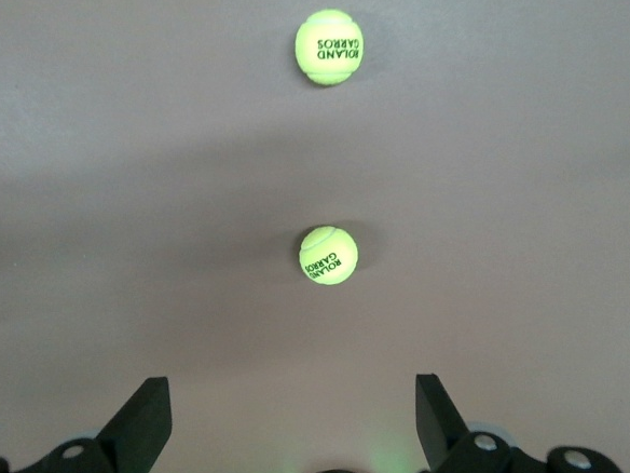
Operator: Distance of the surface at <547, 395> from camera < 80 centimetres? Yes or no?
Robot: Yes.
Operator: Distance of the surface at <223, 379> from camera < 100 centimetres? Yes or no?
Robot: Yes.
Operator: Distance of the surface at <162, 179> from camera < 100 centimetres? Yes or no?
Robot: Yes.
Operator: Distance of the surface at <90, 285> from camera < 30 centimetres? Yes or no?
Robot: No.
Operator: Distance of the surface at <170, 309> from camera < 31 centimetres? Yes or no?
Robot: No.
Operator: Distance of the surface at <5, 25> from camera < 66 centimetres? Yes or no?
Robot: Yes.
